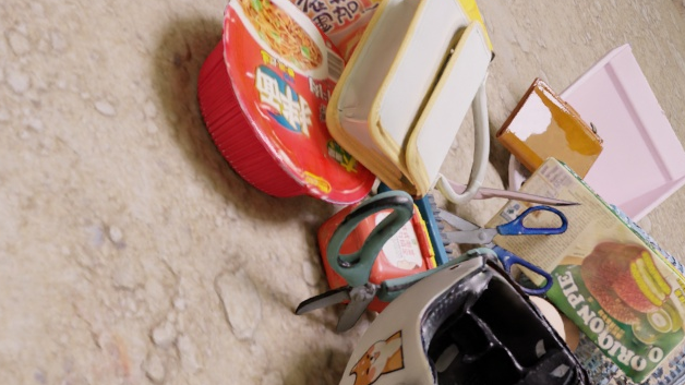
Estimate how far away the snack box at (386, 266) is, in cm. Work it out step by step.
Edges: (319, 259), (435, 259)
True span across the view ≈ 10.0 cm
Apparent span = 435 − 319 = 116 px
Focal length ≈ 1000 px
Distance = focal length × true span / apparent span = 1000 × 10.0 / 116 = 86.2 cm
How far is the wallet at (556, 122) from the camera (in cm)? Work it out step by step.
Edges: (514, 108), (588, 172)
True span across the view ≈ 12.7 cm
Apparent span = √((588 − 514)² + (172 − 108)²) = 98 px
Distance = focal length × true span / apparent span = 1000 × 12.7 / 98 = 129.6 cm
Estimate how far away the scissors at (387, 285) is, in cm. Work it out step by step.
Edges: (296, 313), (519, 258)
True span across the view ≈ 18.3 cm
Apparent span = √((519 − 296)² + (313 − 258)²) = 230 px
Distance = focal length × true span / apparent span = 1000 × 18.3 / 230 = 79.6 cm
